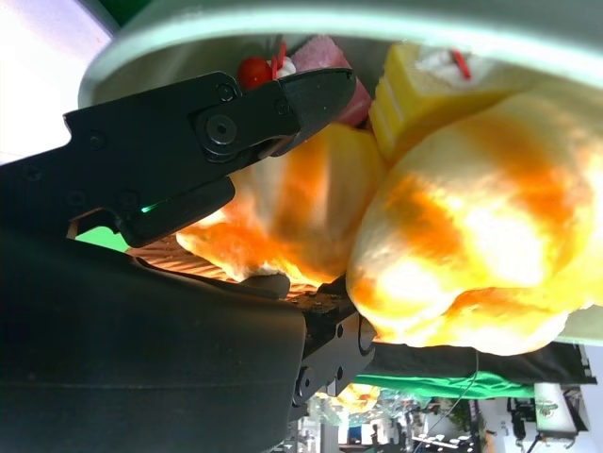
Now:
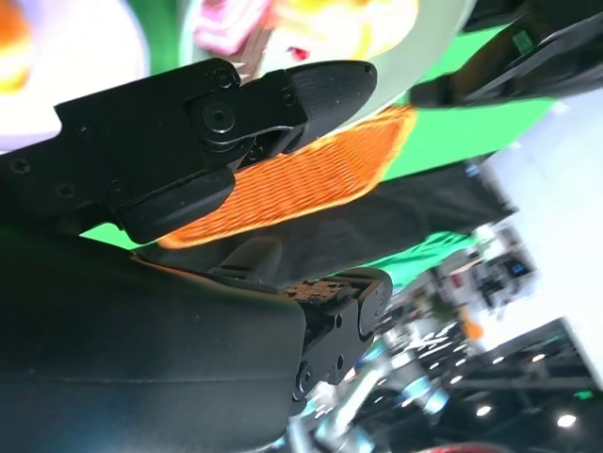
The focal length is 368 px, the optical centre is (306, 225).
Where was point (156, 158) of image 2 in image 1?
on the gripper
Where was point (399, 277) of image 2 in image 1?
[428, 397]
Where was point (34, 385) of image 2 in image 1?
on the gripper
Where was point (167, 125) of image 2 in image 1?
on the gripper
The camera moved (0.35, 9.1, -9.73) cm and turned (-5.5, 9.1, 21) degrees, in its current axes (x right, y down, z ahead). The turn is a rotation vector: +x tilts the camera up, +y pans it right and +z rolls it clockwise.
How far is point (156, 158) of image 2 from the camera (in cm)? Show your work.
Same point in image 1: it moves with the camera, so can't triangulate
Depth ≈ 7.3 cm
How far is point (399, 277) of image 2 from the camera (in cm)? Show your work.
Same point in image 1: (428, 397)
Lens distortion: small
Corrected for the turn = (428, 397) rotated by (5.5, -9.1, -21) degrees = (407, 309)
Shift in y = 309 - 277 = 32 px
Pixels from centre = 309 - 225 = 84 px
Depth = (focal length * move down - pixels from centre * move ahead) / shift = (368 * 9.1 - 84 * (-9.73)) / 32 = (3348.8 - (-817.32)) / 32 = 4166.12 / 32 = 130.2 cm
